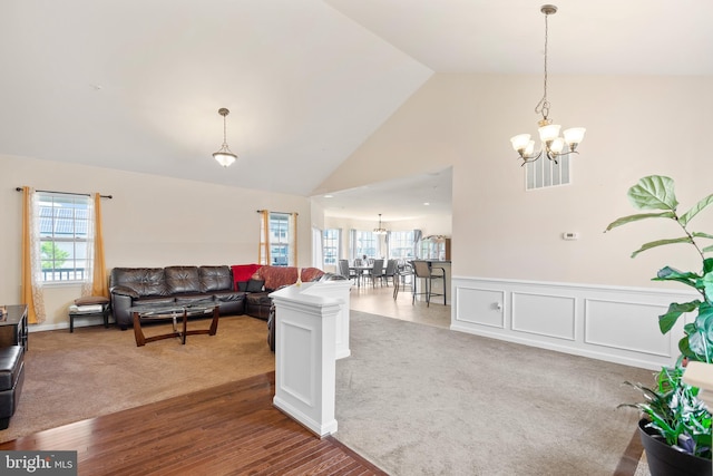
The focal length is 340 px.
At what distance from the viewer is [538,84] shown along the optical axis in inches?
166

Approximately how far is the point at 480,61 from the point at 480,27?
0.94 m

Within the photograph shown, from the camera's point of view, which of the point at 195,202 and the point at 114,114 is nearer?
the point at 114,114

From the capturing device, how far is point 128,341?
4.48 meters

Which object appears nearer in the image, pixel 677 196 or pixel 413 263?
pixel 677 196

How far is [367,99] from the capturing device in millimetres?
5516

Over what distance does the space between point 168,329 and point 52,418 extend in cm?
286

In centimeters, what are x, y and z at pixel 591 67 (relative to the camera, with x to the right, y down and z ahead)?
(252, -183, 361)

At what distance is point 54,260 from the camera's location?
5332 millimetres

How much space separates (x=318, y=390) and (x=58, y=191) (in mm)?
5624

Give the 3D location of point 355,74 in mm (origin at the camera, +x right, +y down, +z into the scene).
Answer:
(-8, -2395, 4922)

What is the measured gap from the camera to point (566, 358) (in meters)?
3.89

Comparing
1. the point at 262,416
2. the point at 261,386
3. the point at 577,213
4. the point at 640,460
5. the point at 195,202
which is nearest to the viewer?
the point at 640,460

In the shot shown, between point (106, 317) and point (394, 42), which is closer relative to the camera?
point (394, 42)

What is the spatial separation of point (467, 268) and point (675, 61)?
3.10 metres

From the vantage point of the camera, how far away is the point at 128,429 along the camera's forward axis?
230 cm

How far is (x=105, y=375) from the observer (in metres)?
3.29

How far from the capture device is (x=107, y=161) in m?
5.54

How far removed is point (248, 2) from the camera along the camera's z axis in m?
3.50

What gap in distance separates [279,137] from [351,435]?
5031mm

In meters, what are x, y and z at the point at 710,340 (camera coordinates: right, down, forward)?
(1.57, 0.45, 1.49)

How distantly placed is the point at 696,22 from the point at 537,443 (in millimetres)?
3224

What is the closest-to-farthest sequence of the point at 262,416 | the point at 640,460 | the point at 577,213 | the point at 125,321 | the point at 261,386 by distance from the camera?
the point at 640,460 < the point at 262,416 < the point at 261,386 < the point at 577,213 < the point at 125,321
